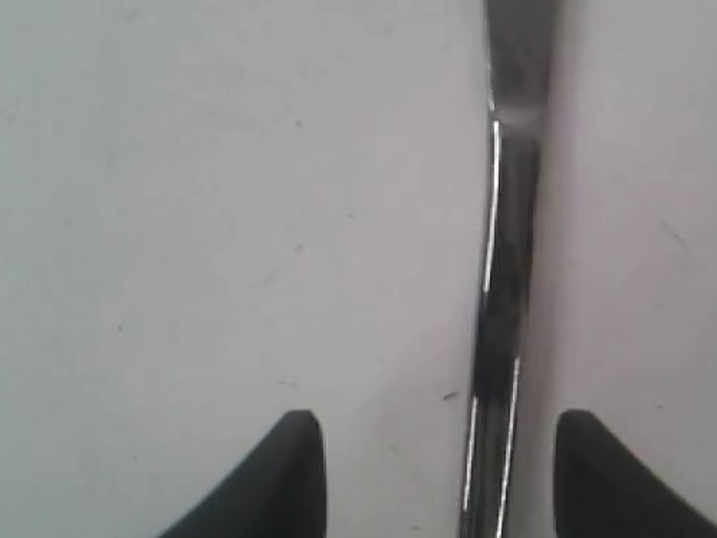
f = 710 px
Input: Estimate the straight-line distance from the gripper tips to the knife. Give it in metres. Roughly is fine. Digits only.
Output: 0.10
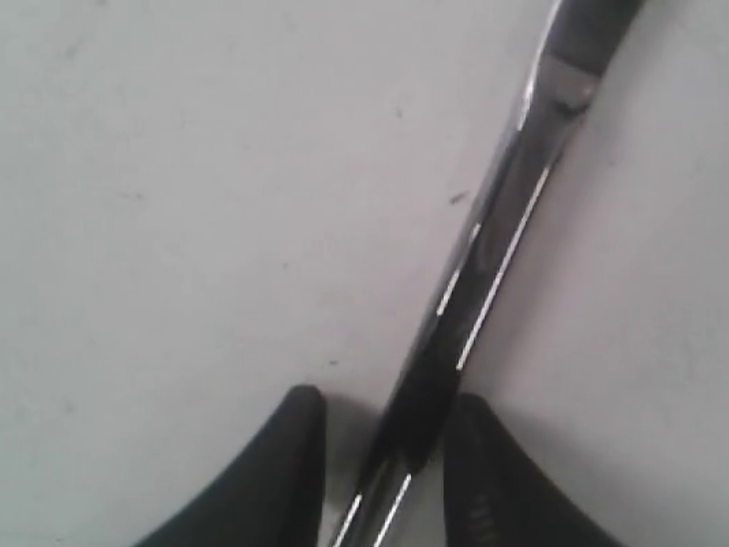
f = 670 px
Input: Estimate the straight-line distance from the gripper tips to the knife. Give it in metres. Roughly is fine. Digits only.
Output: 0.08
